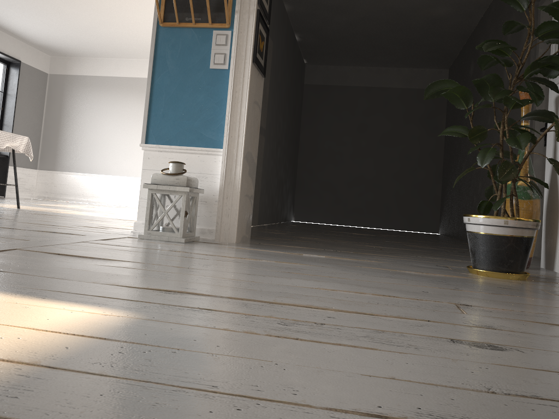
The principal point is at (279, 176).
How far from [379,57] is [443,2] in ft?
7.69

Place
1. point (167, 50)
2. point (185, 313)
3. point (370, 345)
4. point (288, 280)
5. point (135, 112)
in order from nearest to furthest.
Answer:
point (370, 345)
point (185, 313)
point (288, 280)
point (167, 50)
point (135, 112)

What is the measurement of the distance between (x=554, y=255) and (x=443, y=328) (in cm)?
221

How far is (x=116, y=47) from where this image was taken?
913 cm

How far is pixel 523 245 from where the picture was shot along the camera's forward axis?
2.30m

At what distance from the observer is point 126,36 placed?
27.8 ft

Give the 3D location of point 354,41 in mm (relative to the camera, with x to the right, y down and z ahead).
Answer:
(1201, -2174, 7785)

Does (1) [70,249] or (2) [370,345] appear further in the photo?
(1) [70,249]

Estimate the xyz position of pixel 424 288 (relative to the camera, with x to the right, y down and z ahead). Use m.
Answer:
(0.53, 0.41, 1.77)

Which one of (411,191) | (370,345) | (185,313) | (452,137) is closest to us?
(370,345)

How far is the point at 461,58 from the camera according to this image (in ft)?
25.2

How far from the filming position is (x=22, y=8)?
7530mm

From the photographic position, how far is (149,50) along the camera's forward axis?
30.1ft

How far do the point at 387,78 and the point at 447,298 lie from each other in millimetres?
7861

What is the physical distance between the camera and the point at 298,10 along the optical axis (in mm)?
6724

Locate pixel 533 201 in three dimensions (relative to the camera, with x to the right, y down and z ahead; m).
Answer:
(1.53, 0.15, 2.90)

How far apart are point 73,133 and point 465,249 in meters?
8.23

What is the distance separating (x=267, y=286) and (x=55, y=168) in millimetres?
9570

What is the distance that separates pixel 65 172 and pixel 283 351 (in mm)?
10016

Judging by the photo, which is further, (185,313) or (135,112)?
(135,112)

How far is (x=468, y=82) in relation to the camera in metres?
7.04

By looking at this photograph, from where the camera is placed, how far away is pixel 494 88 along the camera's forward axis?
7.82ft
